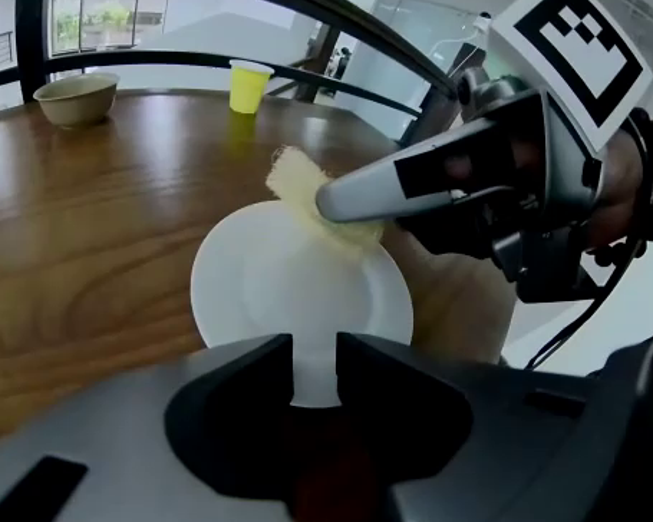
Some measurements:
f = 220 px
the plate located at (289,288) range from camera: 14.8 centimeters
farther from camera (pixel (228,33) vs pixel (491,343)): pixel (228,33)
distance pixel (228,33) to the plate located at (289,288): 219.8 centimeters
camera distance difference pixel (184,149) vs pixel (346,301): 3.5 centimeters
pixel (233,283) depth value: 13.1 centimeters
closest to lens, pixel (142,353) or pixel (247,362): pixel (247,362)
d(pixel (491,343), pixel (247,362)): 24.2 centimeters
